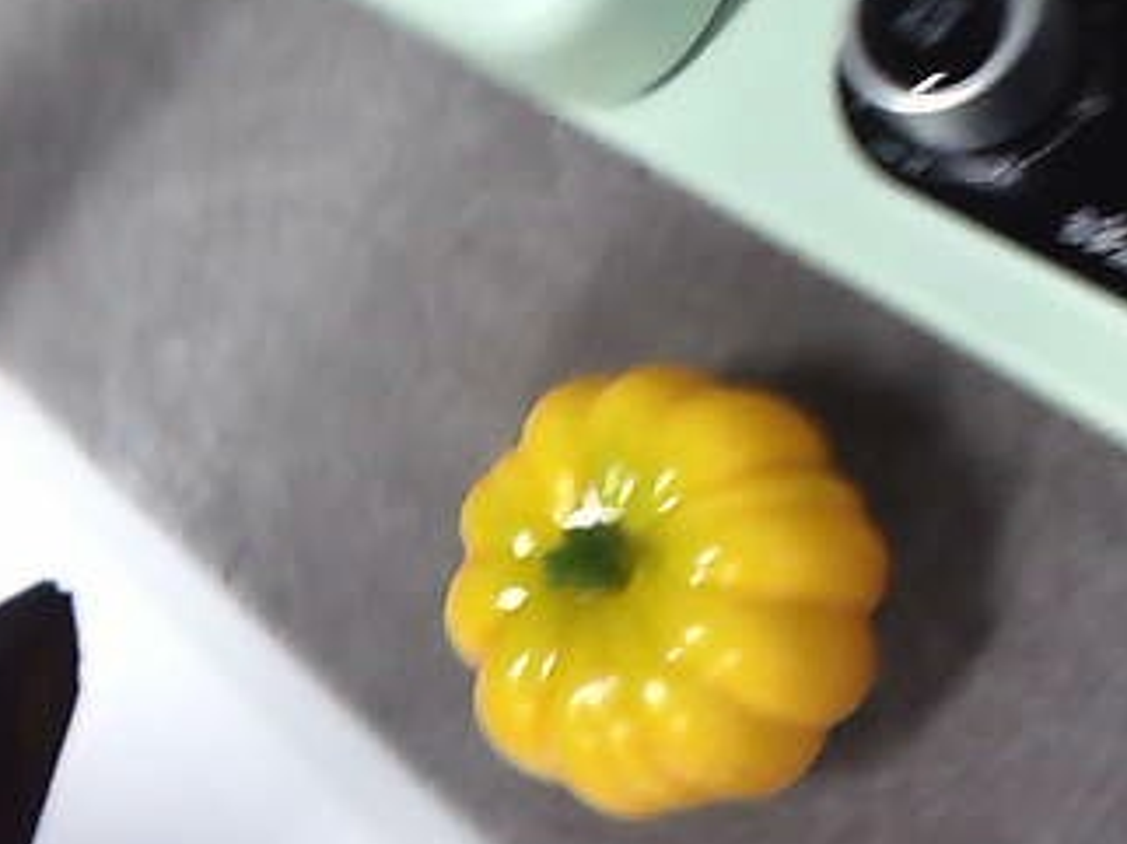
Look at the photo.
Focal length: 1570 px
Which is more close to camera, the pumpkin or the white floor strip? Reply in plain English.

The nearer to the camera, of the pumpkin and the white floor strip, is the pumpkin.

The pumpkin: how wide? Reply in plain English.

Measured across, the pumpkin comes to 3.2 inches.

